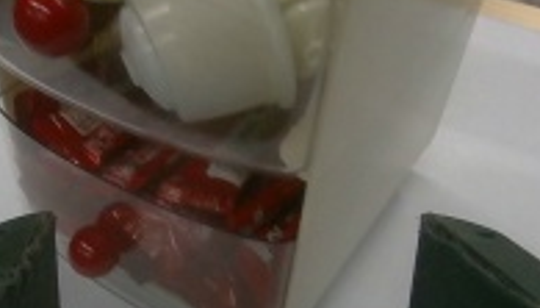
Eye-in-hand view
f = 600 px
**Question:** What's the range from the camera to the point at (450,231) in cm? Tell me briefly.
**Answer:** Around 9.4cm.

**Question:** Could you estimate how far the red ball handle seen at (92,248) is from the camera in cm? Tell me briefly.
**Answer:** I'd estimate 18.4cm.

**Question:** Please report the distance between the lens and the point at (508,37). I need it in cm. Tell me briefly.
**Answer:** Roughly 44.4cm from the viewpoint.

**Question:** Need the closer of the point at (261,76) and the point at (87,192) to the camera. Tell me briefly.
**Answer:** Going with the point at (261,76).

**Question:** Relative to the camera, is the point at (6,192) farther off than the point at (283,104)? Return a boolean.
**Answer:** True

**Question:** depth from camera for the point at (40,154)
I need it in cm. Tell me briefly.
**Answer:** The camera is 19.7cm from the point at (40,154).

